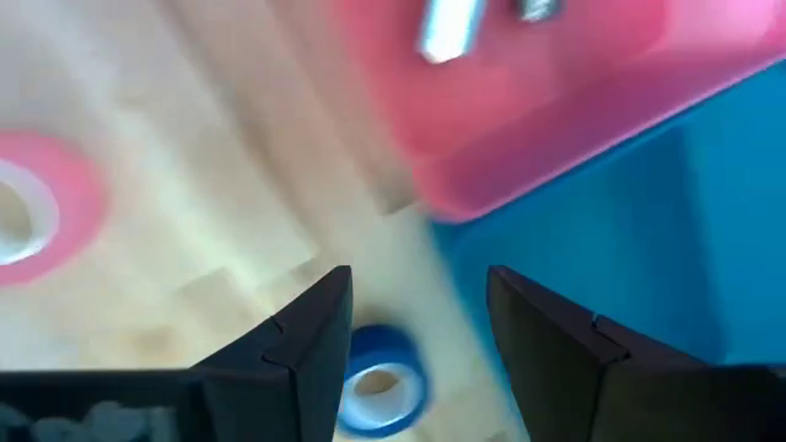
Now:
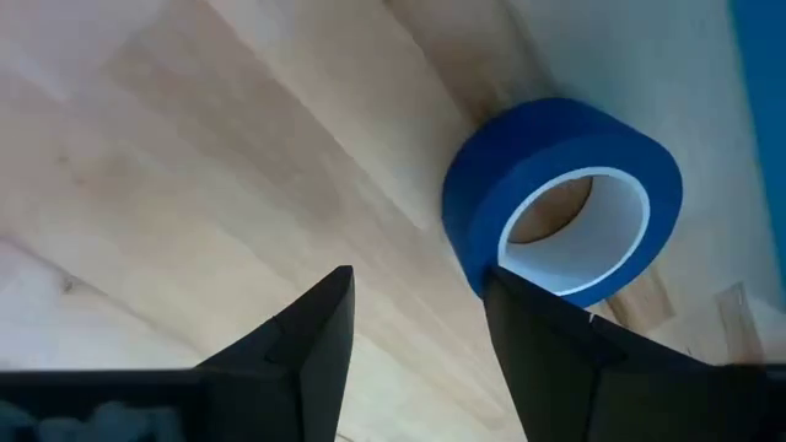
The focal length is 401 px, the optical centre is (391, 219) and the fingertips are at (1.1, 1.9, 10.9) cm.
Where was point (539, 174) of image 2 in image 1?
[372, 364]
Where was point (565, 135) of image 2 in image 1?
[386, 348]
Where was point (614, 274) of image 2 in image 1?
[400, 421]
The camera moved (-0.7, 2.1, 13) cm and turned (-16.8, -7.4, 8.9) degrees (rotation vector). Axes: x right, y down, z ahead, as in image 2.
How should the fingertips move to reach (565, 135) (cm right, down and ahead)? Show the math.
Match in image 1: (386, 348)
Lens distortion: small
Without the rotation = (386, 348) rotated by (16.8, 7.4, -8.9) degrees = (448, 222)
Shift in x = 448 - 565 = -117 px
Pixels from centre = 448 - 391 = 57 px
Depth = (focal length * move right - pixels from centre * move ahead) / shift = (401 * (-0.7) - 57 * 13) / (-117) = (-280.7 - 741) / (-117) = -1021.7 / (-117) = 8.7 cm
Right of the camera = (x - centre x) * depth / focal length = (565 - 391) * 8.7 / 401 = 3.8 cm
Down from the camera = (y - centre y) * depth / focal length = (135 - 219) * 8.7 / 401 = -1.8 cm
From the fingertips = (right, down, depth) - fingertips = (3.8, -1.8, 8.7) - (1.1, 1.9, 10.9) = (2.7, -3.7, -2.2) cm
If I closed now, would that point be between the fingertips? no
